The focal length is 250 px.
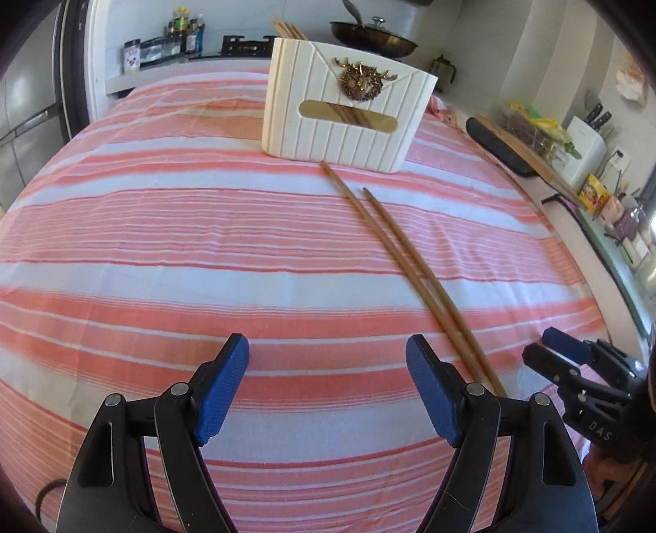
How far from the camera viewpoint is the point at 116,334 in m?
0.102

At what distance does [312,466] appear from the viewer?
89 mm

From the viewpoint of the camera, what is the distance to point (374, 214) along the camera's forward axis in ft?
0.676

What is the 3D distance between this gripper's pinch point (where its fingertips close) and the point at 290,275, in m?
0.044

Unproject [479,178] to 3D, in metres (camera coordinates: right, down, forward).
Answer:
(0.243, -0.148, 0.329)

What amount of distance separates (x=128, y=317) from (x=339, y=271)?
0.437 ft

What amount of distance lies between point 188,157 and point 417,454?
0.301 meters

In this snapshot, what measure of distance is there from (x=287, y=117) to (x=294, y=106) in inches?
0.51

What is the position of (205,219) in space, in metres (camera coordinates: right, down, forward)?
(-0.087, -0.038, 0.166)

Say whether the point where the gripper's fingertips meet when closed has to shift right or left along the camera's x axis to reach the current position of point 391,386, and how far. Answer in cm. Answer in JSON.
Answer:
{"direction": "right", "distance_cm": 3.4}

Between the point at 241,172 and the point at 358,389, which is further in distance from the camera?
the point at 241,172

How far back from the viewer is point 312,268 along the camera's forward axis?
0.159 m

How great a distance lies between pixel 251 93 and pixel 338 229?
38.6cm

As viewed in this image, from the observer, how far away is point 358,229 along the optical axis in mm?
191

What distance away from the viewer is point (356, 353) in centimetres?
12.9

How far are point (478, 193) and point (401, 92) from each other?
0.628 feet

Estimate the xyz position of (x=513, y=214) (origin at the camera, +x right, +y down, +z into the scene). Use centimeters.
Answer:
(28.0, -8.5, 29.4)

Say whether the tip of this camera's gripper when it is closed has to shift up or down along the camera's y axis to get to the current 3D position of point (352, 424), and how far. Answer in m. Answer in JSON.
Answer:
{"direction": "down", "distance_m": 0.038}

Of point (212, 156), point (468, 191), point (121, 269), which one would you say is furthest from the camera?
point (468, 191)

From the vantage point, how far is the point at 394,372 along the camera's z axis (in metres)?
0.125

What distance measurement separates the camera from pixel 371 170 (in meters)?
0.258

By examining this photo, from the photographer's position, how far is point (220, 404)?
0.073 metres

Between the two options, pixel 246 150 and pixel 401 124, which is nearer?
pixel 401 124

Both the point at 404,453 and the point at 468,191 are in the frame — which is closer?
the point at 404,453

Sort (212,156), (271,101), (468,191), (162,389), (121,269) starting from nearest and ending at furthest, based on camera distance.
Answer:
(162,389) → (121,269) → (271,101) → (212,156) → (468,191)

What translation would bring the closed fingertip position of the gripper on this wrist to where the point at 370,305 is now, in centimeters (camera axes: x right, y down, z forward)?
(2.7, -1.5, 1.9)

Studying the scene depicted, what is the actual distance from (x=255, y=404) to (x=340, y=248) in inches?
4.46
